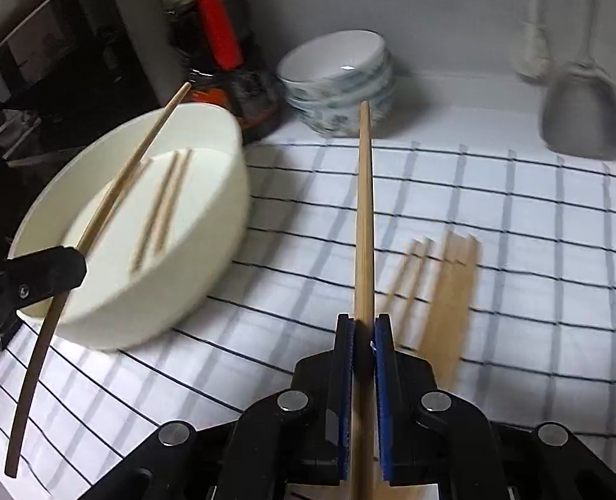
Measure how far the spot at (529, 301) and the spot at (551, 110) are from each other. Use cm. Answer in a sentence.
I'd say 19.5 cm.

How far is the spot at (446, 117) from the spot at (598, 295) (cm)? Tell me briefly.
Around 27.1 cm.

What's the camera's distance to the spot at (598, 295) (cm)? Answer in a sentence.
It's 21.6 cm away.

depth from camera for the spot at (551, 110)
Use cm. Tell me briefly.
28.5 cm from the camera.

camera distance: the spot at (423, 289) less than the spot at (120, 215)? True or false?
true

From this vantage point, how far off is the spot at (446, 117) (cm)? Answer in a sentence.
I'd estimate 39.9 cm.

